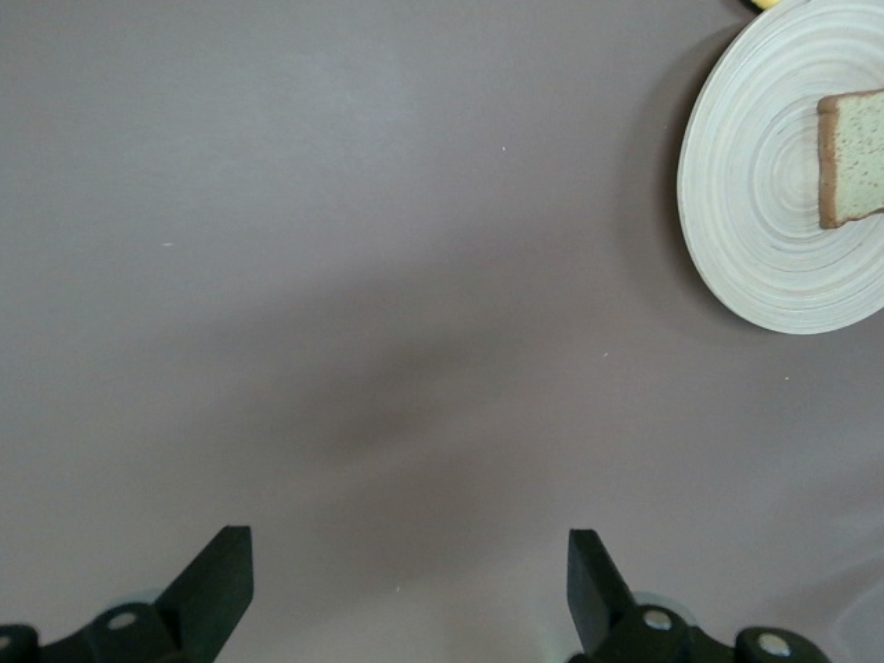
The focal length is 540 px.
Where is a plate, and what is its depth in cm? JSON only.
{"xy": [753, 181], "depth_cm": 47.5}
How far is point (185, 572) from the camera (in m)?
0.123
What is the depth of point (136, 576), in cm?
47.7
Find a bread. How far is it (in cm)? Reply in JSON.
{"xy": [850, 138], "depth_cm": 46.6}
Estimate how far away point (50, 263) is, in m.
0.402
